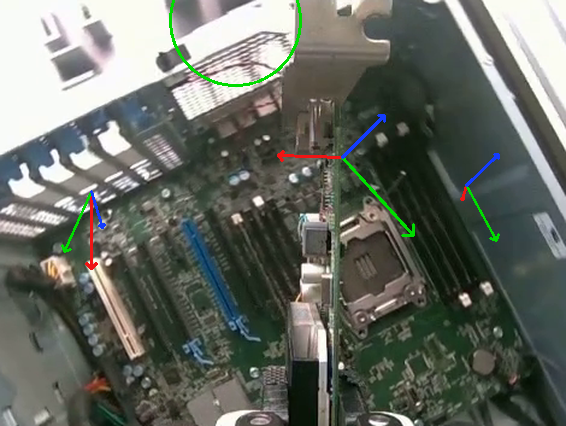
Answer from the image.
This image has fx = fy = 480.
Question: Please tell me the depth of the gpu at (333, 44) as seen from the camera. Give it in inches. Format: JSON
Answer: {"value_in": 4.7}

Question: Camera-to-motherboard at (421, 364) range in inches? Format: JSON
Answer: {"value_in": 15.1}

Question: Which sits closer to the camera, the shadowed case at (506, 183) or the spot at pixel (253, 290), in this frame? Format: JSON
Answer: {"value": "shadowed case at (506, 183)"}

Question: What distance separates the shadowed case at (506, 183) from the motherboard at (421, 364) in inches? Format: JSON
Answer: {"value_in": 6.5}

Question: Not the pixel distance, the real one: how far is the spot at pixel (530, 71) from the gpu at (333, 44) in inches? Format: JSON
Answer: {"value_in": 7.5}

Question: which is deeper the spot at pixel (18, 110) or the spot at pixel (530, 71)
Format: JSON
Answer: {"value": "spot at pixel (18, 110)"}

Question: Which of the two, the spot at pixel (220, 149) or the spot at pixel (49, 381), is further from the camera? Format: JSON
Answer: {"value": "spot at pixel (220, 149)"}

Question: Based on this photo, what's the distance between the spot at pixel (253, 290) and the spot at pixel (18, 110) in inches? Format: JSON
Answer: {"value_in": 10.4}

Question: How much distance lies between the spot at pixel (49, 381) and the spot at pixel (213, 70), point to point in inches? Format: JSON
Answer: {"value_in": 9.2}

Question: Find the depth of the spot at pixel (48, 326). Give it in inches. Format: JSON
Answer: {"value_in": 13.9}

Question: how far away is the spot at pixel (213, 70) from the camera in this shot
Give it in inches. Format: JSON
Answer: {"value_in": 11.6}

